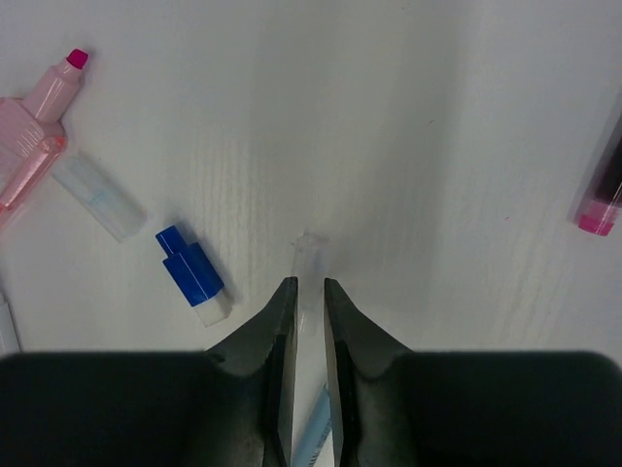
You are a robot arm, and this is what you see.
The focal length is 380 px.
**Robot, how far forward along the approach axis is the blue cap located at (191, 273) from your fingertips?**
0.6 cm

**Forward distance along the gripper's pointing direction, fingertips to the pink highlighter located at (34, 141)?
(A) 1.9 cm
(B) 2.8 cm
(C) 4.1 cm**
(C) 4.1 cm

**What's the range from the camera to the light blue pen located at (314, 434)?
(A) 17.1 cm
(B) 11.3 cm**
(A) 17.1 cm

**left/right distance from the fingertips to the blue cap located at (191, 273)
(A) left: 4.8 cm
(B) right: 4.8 cm**
(A) left: 4.8 cm

**In which lateral direction, left or right, does the pink highlighter located at (34, 141) sit relative to the gripper?
(A) left
(B) right**
(A) left

